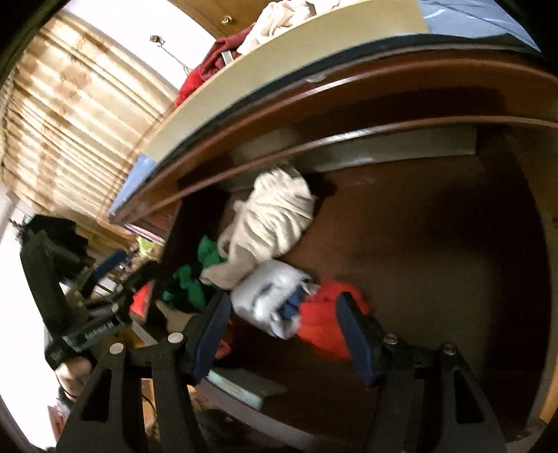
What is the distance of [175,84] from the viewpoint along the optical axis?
40.66 inches

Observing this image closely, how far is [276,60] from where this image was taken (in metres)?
0.102

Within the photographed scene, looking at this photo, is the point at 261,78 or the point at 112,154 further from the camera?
the point at 112,154

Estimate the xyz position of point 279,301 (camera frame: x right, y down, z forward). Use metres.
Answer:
(-0.001, 0.059, 0.198)

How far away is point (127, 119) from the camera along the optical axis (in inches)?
40.68

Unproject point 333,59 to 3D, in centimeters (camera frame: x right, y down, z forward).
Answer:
(3.0, -10.3, 8.9)

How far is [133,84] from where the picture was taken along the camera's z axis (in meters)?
0.823

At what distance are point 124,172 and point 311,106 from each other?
6.113ft

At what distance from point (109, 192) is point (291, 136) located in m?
2.081

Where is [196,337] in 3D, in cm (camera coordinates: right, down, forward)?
(-3.5, 4.0, 7.7)

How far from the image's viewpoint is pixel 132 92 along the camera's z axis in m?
0.870

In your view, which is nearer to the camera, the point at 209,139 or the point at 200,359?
the point at 200,359

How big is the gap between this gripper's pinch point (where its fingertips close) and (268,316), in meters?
0.077

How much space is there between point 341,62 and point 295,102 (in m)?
0.041

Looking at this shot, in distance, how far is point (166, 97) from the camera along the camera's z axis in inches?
40.43

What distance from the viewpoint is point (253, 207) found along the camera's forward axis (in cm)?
23.5

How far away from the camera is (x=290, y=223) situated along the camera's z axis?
227mm

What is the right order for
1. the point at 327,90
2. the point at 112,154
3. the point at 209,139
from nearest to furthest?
1. the point at 327,90
2. the point at 209,139
3. the point at 112,154

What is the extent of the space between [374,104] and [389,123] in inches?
0.84

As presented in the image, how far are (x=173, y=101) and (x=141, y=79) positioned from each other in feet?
0.951

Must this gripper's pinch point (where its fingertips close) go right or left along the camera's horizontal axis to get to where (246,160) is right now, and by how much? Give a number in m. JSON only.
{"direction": "left", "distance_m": 0.034}

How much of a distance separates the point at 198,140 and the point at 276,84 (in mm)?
89

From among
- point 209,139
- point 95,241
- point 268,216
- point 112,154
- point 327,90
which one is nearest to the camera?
point 327,90

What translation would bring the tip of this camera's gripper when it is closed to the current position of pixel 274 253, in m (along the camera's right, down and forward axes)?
(-0.008, -0.021, 0.107)

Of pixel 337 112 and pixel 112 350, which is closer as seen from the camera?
pixel 112 350

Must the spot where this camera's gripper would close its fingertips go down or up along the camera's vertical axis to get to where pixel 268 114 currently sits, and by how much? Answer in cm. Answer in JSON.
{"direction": "up", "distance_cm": 12.2}

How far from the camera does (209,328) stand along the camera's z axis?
85 mm
